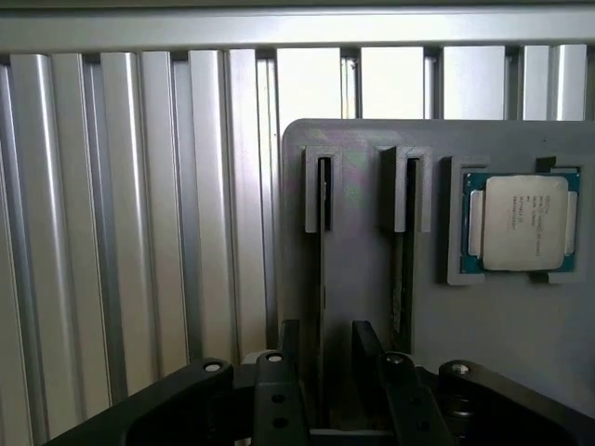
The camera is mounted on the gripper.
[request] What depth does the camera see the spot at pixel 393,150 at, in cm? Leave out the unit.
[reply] 15.0
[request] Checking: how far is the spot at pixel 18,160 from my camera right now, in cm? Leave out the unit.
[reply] 17.2
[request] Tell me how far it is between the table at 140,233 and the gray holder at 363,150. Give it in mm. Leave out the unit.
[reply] 113
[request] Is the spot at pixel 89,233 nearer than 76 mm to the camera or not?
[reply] No
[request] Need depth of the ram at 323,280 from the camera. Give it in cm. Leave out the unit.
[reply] 15.8
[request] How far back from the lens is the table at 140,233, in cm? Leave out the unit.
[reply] 17.6
